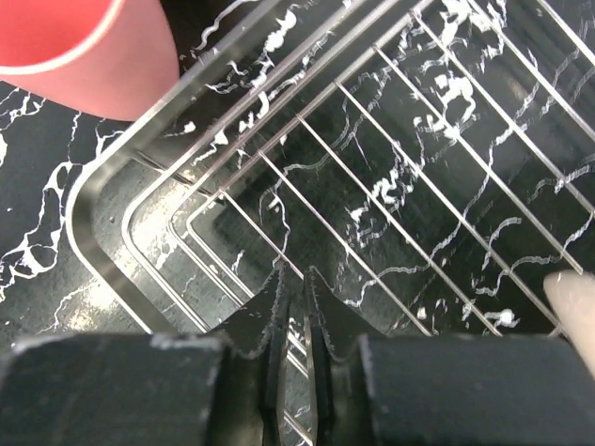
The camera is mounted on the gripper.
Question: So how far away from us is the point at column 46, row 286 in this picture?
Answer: 23.0 cm.

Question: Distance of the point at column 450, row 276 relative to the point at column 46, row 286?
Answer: 25.7 cm.

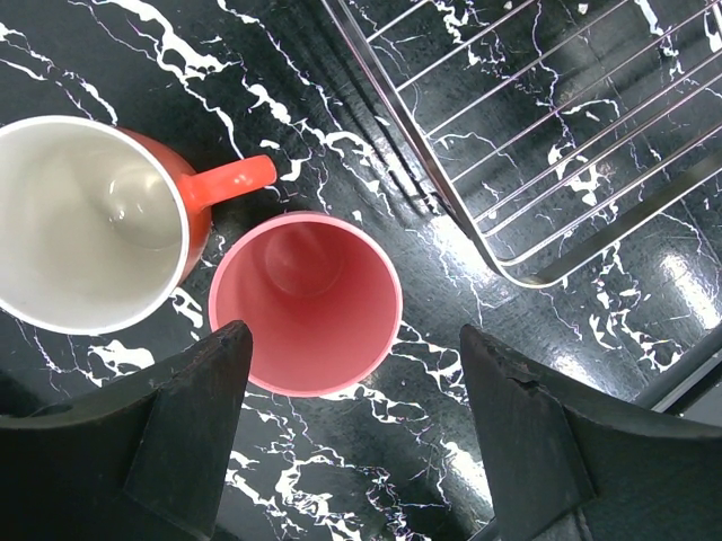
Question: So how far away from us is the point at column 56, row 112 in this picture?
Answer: 24.2 cm.

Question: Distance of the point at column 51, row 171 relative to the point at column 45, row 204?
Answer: 1.7 cm.

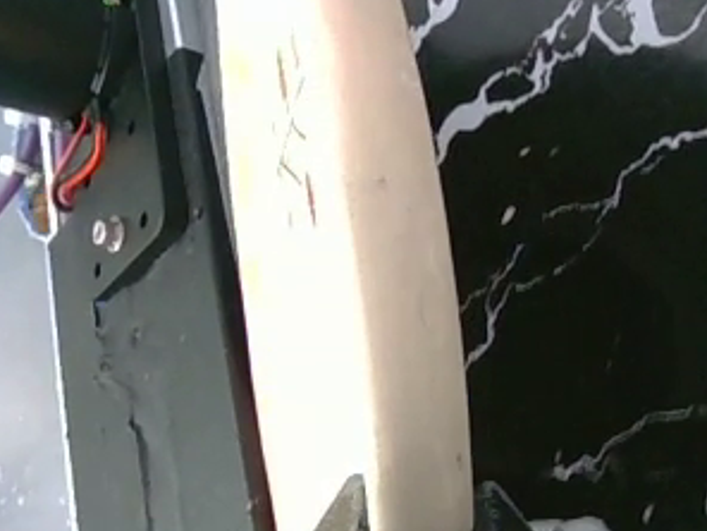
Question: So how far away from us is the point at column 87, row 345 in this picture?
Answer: 39.1 cm.

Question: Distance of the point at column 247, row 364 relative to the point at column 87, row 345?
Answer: 10.4 cm.

